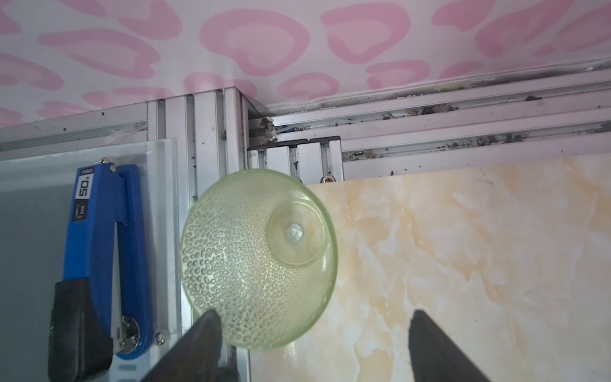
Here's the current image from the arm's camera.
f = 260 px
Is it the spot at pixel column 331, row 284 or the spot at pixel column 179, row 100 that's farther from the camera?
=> The spot at pixel column 179, row 100 is further.
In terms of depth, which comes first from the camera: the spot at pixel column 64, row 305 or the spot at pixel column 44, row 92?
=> Should be the spot at pixel column 64, row 305.
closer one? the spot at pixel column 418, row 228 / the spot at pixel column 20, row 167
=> The spot at pixel column 418, row 228.
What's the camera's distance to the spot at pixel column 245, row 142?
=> Maybe 249 millimeters.
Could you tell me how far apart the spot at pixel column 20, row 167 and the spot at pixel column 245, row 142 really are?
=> Approximately 230 millimeters.
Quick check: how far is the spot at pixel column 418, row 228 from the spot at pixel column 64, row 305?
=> The distance is about 256 millimeters.
